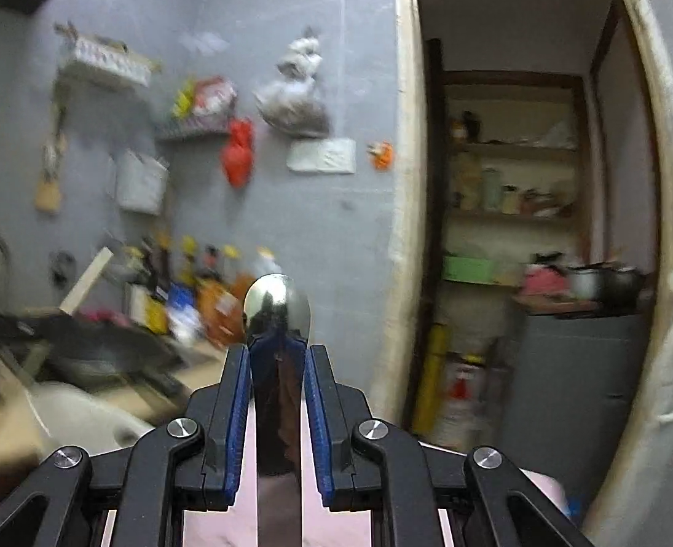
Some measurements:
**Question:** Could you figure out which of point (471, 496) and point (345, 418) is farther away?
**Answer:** point (345, 418)

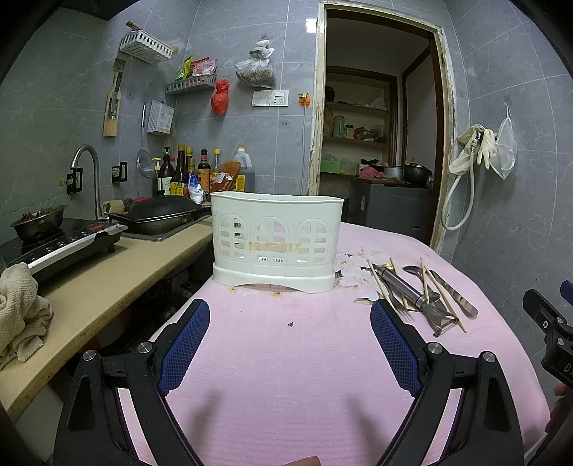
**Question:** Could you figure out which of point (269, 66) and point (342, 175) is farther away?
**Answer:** point (342, 175)

